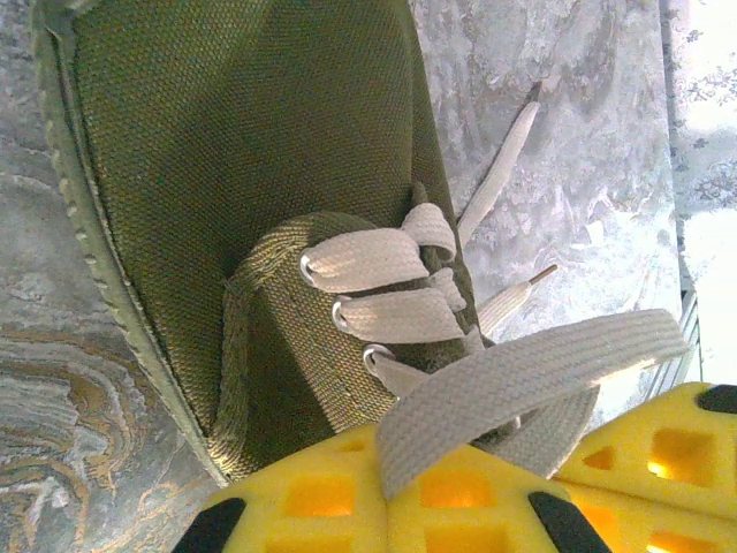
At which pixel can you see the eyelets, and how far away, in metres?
(305, 269), 0.087 metres

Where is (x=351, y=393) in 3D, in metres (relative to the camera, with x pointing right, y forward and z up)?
(-0.005, 0.096, -0.025)

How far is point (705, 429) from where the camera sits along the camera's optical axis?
0.282 feet

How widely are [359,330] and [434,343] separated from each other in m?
0.015

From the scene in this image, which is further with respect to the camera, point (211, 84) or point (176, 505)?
point (176, 505)

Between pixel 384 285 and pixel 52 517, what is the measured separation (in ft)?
0.300

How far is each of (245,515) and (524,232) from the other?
222 millimetres

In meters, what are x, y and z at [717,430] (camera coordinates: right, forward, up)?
(0.065, 0.085, -0.029)

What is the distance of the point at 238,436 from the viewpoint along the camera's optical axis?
92mm

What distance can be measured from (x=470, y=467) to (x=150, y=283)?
63 mm

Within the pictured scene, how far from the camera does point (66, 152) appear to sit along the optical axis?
0.076 meters

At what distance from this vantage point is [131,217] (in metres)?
0.079

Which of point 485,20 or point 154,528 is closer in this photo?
point 154,528

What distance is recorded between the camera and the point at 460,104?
0.664 ft

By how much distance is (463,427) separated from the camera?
63 millimetres

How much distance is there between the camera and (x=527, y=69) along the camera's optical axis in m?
0.246

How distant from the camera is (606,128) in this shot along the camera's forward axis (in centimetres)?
33.4

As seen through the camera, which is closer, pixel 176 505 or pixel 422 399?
pixel 422 399
